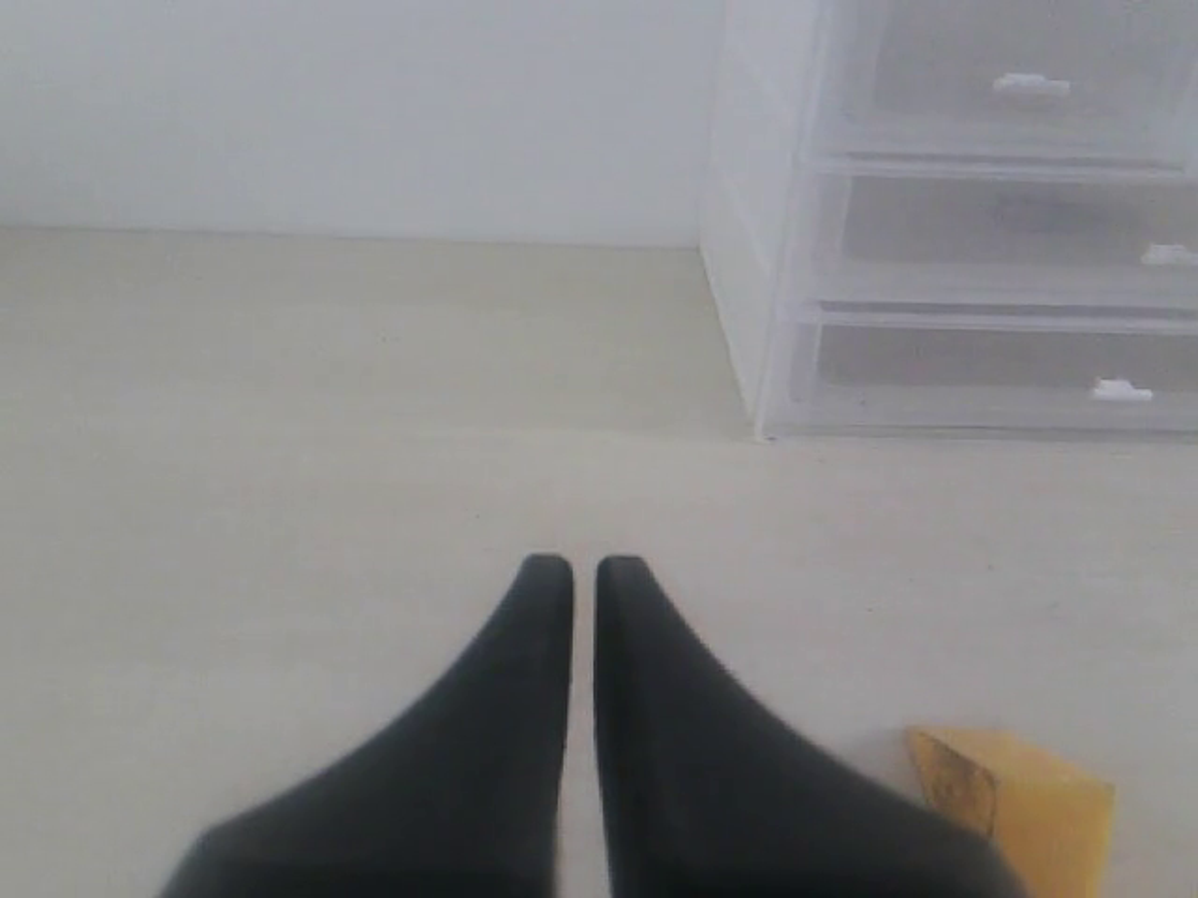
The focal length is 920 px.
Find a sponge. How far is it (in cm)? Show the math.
Pixel: (1019, 812)
Edges: (910, 755), (1107, 859)
Size in the image = sqrt((1107 - 910)^2 + (859 - 755)^2) = 223 px
True size ≈ 6.7 cm
Depth = focal length * true size / size in the image = 920 * 6.7 / 223 = 27.6 cm
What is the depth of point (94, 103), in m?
0.616
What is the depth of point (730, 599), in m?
0.380
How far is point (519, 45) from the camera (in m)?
0.598
